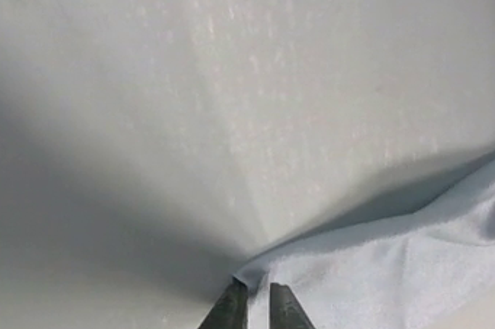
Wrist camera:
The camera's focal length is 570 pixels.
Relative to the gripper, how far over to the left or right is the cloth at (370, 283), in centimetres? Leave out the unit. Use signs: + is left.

-3.6

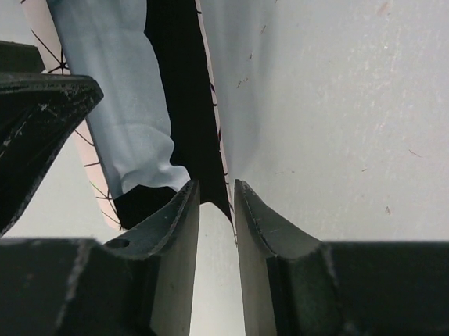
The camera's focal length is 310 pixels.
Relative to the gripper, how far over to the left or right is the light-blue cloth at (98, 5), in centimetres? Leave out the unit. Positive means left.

+6.2

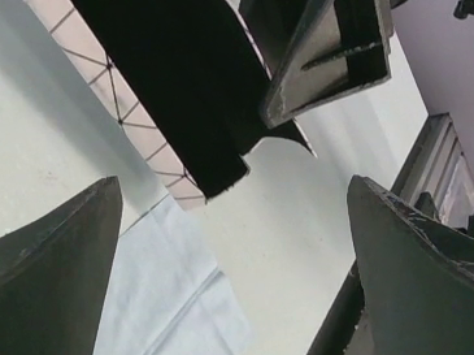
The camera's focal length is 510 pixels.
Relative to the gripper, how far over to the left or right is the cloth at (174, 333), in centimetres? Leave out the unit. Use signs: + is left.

+4.1

